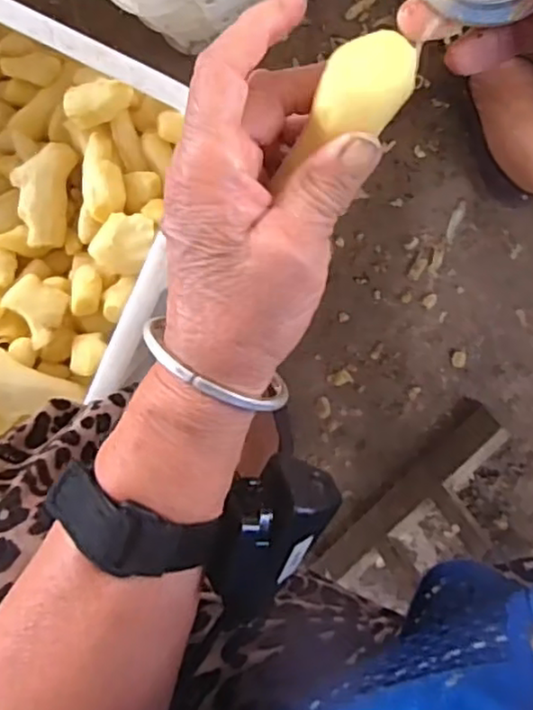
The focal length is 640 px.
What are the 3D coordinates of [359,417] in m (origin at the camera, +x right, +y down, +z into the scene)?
(0.108, 0.065, 0.755)

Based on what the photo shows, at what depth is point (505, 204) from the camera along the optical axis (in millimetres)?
669

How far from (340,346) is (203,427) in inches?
19.06

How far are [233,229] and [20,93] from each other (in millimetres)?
453

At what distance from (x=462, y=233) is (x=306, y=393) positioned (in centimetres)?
24.9

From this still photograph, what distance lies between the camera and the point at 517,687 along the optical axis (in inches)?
9.35

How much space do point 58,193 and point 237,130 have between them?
329mm

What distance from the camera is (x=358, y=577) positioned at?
2.618 ft

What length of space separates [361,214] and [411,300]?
0.368ft

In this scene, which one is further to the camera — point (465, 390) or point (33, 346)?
point (465, 390)

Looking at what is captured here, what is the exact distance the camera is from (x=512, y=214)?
67.0cm

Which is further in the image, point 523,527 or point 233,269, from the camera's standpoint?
point 523,527

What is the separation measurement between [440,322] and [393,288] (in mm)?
63

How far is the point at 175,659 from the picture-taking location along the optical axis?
0.30m

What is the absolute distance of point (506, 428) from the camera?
73.9cm

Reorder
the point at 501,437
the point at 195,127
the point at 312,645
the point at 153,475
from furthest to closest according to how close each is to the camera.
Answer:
the point at 501,437
the point at 312,645
the point at 153,475
the point at 195,127

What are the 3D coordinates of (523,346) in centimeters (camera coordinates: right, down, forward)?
(28.5, -1.4, 70.7)

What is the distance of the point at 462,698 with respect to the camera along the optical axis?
0.791 feet

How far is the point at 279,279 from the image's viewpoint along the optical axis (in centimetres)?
23.6

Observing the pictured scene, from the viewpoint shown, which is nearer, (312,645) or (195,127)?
(195,127)

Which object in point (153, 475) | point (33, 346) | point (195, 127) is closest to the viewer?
point (195, 127)

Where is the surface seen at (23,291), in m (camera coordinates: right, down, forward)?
(-0.180, -0.052, 0.491)

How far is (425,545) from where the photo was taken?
2.578ft
